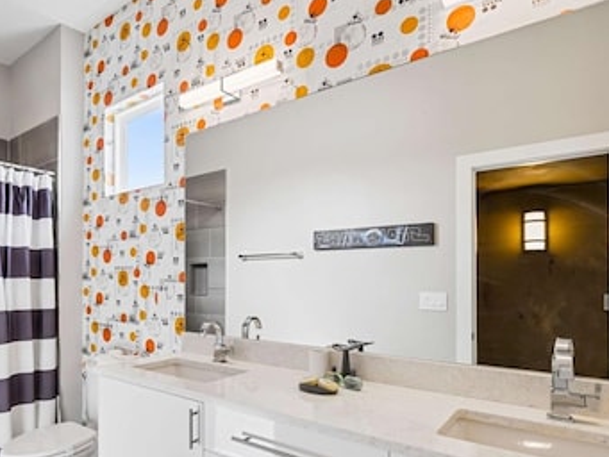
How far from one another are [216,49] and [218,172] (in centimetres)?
59

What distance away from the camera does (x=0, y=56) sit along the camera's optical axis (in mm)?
2891

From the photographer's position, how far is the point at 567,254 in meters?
1.46

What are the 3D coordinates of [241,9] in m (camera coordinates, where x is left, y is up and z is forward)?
(0.31, 0.97, 2.11)

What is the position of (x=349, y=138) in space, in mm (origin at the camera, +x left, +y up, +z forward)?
(-141, 330, 1805)

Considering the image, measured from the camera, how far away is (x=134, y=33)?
2509 mm

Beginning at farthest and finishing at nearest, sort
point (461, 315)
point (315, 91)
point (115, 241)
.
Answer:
1. point (115, 241)
2. point (315, 91)
3. point (461, 315)

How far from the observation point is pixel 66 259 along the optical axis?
2.54m

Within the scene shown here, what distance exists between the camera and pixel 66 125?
2.62m

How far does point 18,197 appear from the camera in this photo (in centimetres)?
233

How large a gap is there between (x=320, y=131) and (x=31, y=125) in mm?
2168

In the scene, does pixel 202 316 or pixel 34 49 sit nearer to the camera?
pixel 202 316

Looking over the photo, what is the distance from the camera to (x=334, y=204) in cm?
181

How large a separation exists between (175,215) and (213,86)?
25.1 inches

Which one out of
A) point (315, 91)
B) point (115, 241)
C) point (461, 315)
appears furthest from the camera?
point (115, 241)

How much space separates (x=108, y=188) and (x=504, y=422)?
226 centimetres

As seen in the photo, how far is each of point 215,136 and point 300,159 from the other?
0.48 metres

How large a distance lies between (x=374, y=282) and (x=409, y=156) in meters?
0.46

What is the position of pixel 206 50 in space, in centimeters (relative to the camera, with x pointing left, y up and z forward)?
(50, 85, 220)

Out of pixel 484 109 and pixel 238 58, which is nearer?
pixel 484 109

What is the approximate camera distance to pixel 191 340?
2.09 m

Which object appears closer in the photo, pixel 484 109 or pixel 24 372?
pixel 484 109

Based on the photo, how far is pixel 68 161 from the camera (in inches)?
103
